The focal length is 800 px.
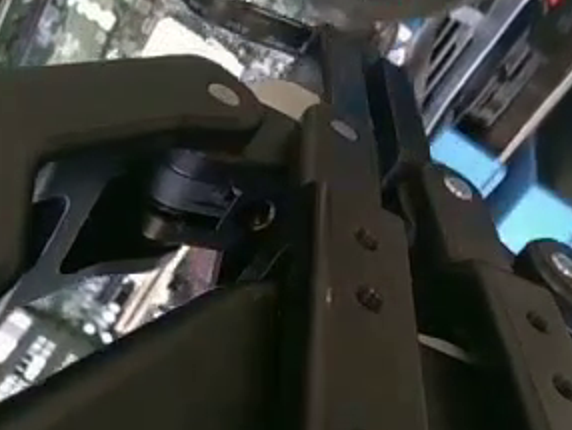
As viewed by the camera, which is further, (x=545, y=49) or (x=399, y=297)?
(x=545, y=49)

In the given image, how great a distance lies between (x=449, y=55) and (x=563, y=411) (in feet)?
0.601

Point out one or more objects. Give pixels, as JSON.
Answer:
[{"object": "flat black disk wire", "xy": [245, 17]}]

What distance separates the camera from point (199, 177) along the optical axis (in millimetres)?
113

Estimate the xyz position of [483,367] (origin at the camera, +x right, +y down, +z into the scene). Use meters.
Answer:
(0.023, 0.017, 0.092)

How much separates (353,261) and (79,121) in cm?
3.6

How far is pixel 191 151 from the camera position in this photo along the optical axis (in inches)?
4.29

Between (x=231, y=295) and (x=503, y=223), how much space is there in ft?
0.505

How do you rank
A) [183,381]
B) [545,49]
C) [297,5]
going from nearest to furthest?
[183,381]
[545,49]
[297,5]

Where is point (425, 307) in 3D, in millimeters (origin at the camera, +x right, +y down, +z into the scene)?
(19, 12, 110)

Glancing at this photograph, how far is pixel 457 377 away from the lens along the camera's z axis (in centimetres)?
9.2

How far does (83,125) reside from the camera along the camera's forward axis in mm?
94

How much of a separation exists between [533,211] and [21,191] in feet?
0.558

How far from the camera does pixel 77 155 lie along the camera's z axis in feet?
0.303

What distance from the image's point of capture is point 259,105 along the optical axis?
0.393 ft

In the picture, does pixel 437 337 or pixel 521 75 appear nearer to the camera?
pixel 437 337

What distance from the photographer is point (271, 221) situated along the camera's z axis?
0.377 feet

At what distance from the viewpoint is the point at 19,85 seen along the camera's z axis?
0.306 ft
